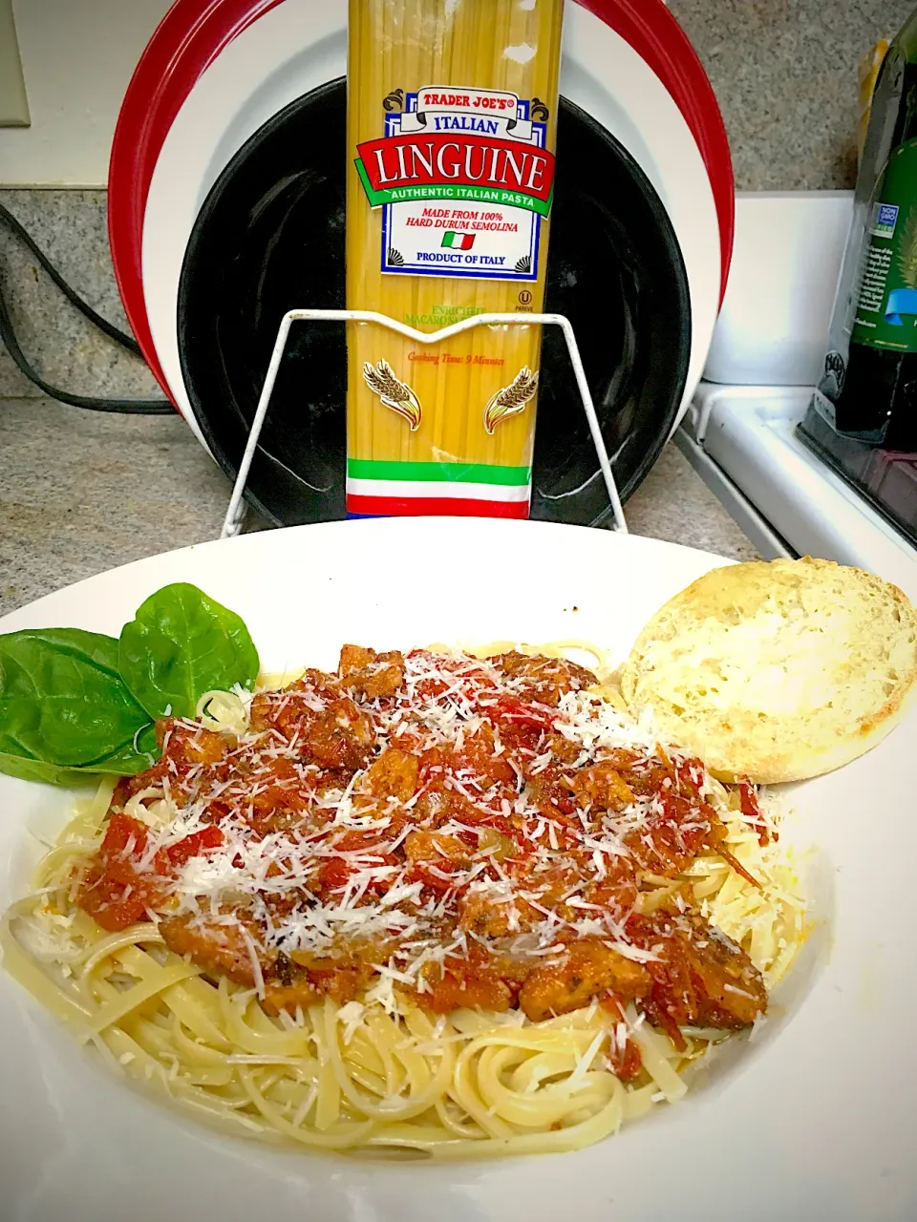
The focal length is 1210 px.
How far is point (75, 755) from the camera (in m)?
0.380
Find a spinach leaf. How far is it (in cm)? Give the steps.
Position in the image: (183, 650)
Edge pixels: (118, 668), (247, 633)
Apparent size = √((247 − 118)² + (668 − 633)²) = 134 px
Actual size ≈ 4.5 cm
Depth = focal length × actual size / apparent size = 1210 × 4.5 / 134 = 40.6 cm
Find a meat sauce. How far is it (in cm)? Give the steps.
Position in the image: (431, 851)
Edge pixels: (113, 811), (754, 880)
Apparent size = √((754 − 113)² + (880 − 811)²) = 645 px
Actual size ≈ 19.4 cm
Depth = focal length × actual size / apparent size = 1210 × 19.4 / 645 = 36.4 cm
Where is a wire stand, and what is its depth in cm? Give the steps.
Position in the image: (426, 339)
Edge pixels: (261, 393), (587, 383)
Apparent size = √((587 − 261)² + (393 − 383)²) = 326 px
Actual size ≈ 12.6 cm
Depth = focal length × actual size / apparent size = 1210 × 12.6 / 326 = 46.8 cm
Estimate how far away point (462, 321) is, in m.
0.456
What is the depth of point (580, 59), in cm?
44.8
